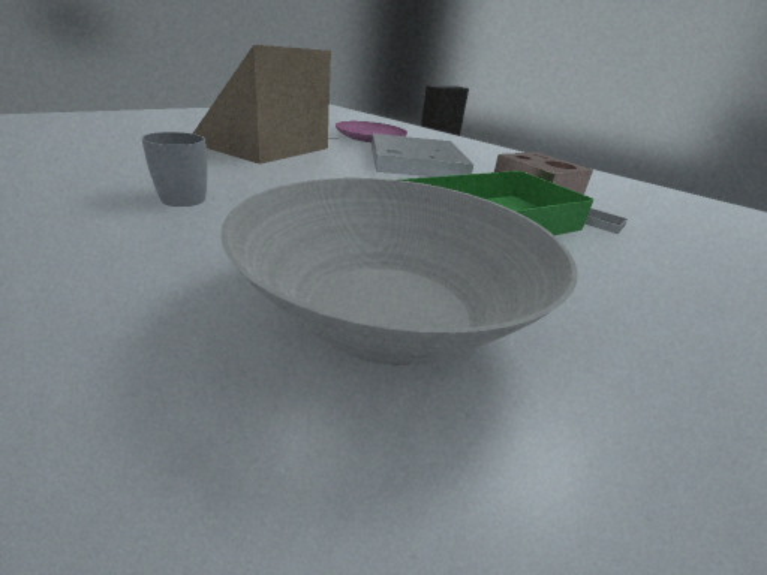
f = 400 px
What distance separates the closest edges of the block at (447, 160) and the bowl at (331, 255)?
10 inches

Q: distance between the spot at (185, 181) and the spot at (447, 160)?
14 inches

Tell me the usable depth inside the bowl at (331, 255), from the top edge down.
2 inches

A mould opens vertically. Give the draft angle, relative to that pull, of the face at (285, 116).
0 degrees

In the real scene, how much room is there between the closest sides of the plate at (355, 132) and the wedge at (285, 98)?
3 inches

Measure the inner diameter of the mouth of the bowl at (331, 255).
8 inches

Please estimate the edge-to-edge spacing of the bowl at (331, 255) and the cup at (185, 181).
5 inches

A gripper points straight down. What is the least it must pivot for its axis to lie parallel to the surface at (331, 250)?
41 degrees

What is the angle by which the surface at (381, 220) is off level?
51 degrees

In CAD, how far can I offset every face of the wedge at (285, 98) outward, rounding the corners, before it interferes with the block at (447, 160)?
3 inches

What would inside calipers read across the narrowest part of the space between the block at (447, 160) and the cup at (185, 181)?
9 inches

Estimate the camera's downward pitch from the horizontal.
31 degrees

